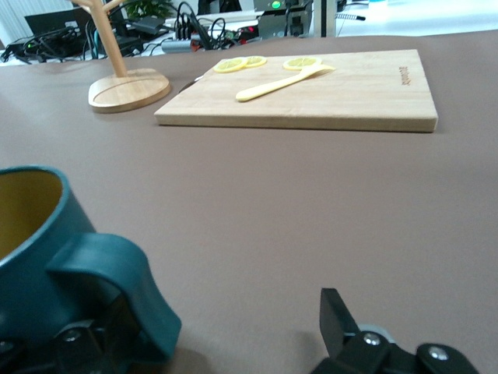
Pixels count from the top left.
To line up on the wooden cutting board at x=376, y=91, the camera view shows the gripper should go up.
Distance from the fingertips to the cup at x=64, y=272: 89 mm.
The arm's lateral step to align the jaws with the teal handle at x=110, y=257 is 40 mm left.
